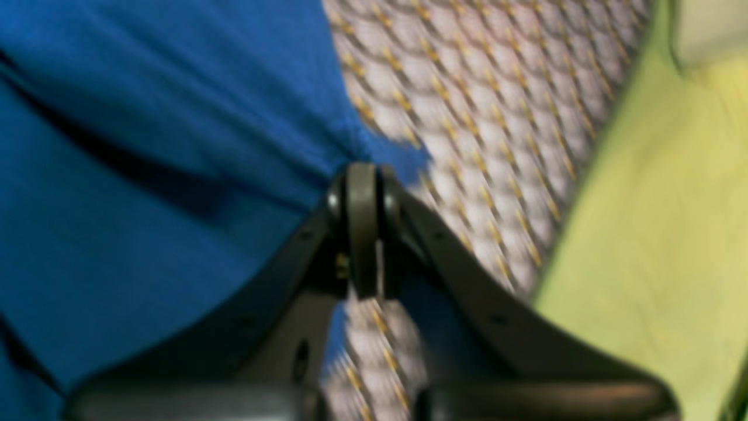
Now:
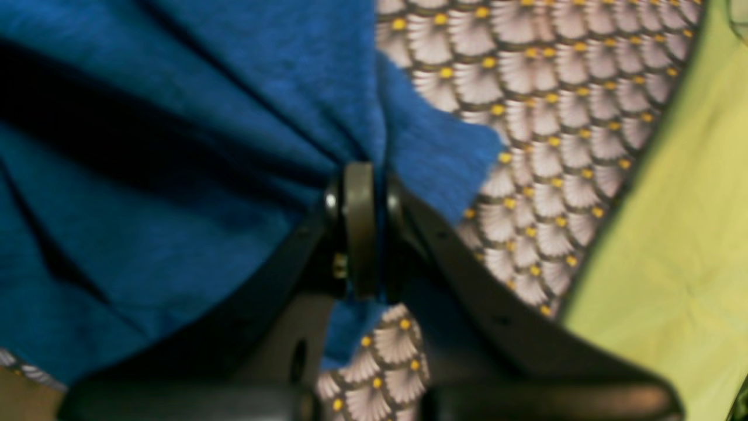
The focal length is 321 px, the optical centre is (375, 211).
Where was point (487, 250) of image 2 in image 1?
hidden
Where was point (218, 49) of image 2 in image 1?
[153, 162]
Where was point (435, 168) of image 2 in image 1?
hidden
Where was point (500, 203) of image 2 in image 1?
hidden
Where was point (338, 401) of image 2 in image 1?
out of view
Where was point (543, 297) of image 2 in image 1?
hidden
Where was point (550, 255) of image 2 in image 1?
hidden
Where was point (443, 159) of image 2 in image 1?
hidden
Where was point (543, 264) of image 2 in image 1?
hidden
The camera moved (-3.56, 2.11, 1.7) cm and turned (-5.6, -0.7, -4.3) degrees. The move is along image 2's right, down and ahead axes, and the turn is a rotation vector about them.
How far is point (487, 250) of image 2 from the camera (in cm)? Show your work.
Match in image 1: hidden, so can't triangulate
Depth ≈ 20.4 cm
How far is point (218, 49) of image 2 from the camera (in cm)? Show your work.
Match in image 1: (153, 162)
Lens distortion: small
With the camera's turn undone = (153, 162) rotated by (5.6, 0.7, 4.3) degrees = (159, 113)
Parallax in y = 113 − 49 = 64 px
Pixels from centre = 113 − 211 = -98 px
Depth = (focal length × move down − pixels from centre × move ahead) / parallax = (321 × 2.11 − (-98) × 1.7) / 64 = (677.31 − (-166.6)) / 64 = 843.91 / 64 = 13.2 cm
